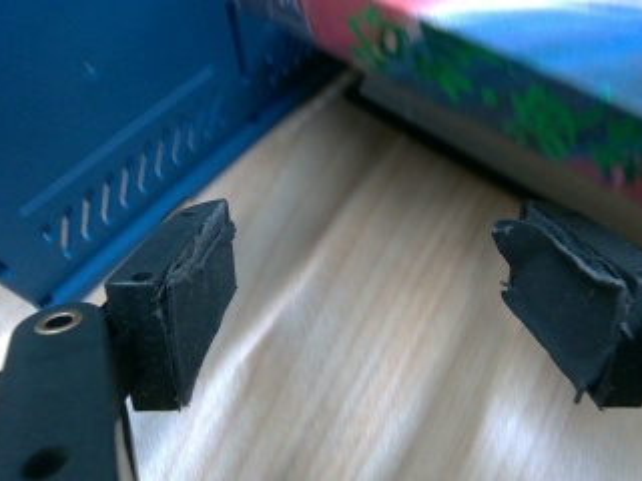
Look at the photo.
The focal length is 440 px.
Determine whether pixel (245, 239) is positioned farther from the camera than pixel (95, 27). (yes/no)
yes
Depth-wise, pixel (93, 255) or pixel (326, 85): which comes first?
pixel (93, 255)
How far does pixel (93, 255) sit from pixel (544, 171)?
approx. 0.132 m
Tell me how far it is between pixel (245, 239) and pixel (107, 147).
approx. 0.044 m
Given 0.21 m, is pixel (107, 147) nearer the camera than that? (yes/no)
yes
